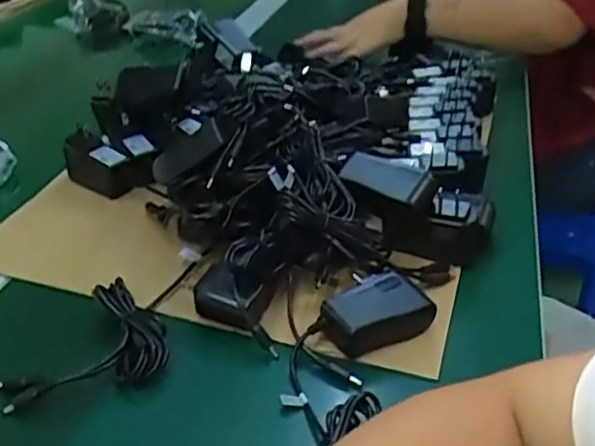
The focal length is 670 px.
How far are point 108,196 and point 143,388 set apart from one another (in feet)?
0.77

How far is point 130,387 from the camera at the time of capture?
1.430 feet

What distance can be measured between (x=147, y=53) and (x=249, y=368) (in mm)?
735

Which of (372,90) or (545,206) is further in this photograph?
(545,206)

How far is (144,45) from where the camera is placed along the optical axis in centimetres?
106.1

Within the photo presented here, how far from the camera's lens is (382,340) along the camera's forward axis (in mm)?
459

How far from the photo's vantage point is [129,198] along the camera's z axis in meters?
0.61

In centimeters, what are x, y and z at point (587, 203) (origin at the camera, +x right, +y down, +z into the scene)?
(47.0, -3.2, 111.2)

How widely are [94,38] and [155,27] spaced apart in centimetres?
13.1

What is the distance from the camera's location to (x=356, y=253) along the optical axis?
496 millimetres

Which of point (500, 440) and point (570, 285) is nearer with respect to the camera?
point (500, 440)

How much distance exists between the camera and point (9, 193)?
690 millimetres

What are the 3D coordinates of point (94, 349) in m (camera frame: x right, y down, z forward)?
(-0.139, 0.087, 0.456)

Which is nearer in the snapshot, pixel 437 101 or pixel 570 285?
pixel 437 101

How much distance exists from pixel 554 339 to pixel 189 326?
0.62 m

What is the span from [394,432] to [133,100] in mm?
445

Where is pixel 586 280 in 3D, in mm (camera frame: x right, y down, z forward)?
(539, 107, 1278)

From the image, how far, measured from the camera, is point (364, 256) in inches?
19.62

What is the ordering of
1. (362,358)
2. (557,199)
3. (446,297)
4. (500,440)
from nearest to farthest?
(500,440) < (362,358) < (446,297) < (557,199)

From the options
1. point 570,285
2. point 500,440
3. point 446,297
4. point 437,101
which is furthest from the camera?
point 570,285

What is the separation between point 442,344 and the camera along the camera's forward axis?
493 millimetres

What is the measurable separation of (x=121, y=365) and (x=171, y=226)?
16.3 cm

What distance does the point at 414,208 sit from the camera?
0.51 m
